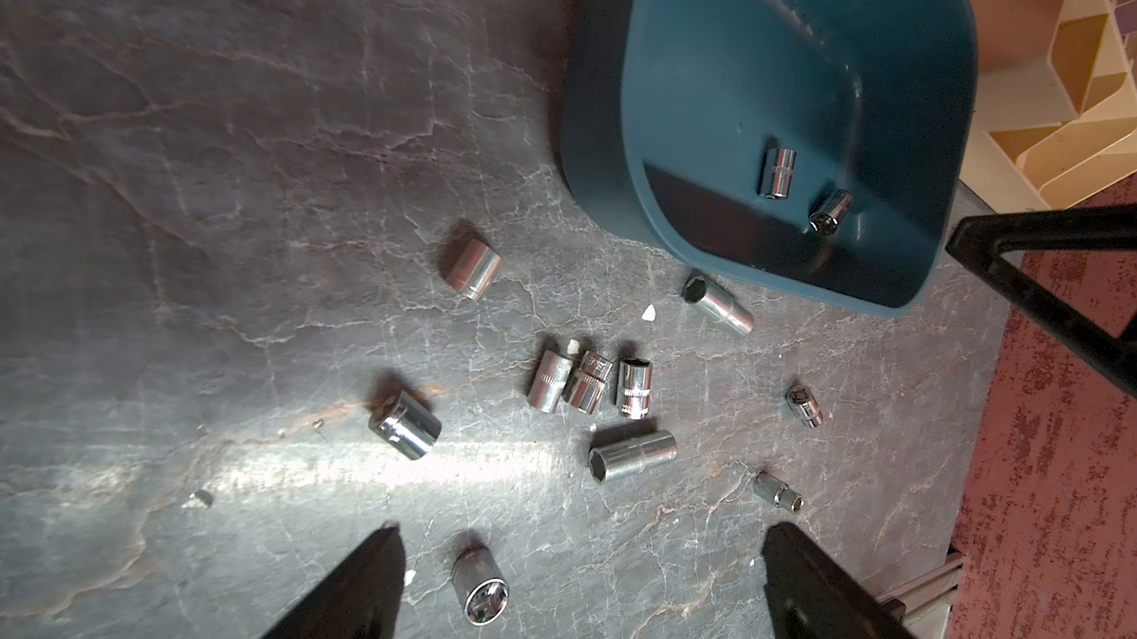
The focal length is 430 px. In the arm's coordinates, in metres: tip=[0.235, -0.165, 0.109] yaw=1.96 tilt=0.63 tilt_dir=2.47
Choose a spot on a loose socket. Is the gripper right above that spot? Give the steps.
Loose socket: at (485, 594)
Where the gripper would land: (455, 397)
Offset right in the image ≈ 0.002 m
Offset up in the image ≈ -0.076 m
Image right, in the arm's axes = (cos(yaw), sin(yaw)) = (cos(1.96), sin(1.96)) = (-0.379, 0.925)
Image up, in the arm's axes = (-sin(yaw), cos(yaw)) = (-0.925, -0.379)
Move = offset right × image right + offset up × image up = 0.002 × (-0.379, 0.925) + (-0.076) × (-0.925, -0.379) = (0.070, 0.031) m
Goal = tip + move = (0.235, -0.165) + (0.070, 0.031) = (0.305, -0.134) m
Distance to move = √(0.070² + 0.031²) = 0.077 m
Lined up (within 0.02 m)? 0.077 ≥ 0.02, so no
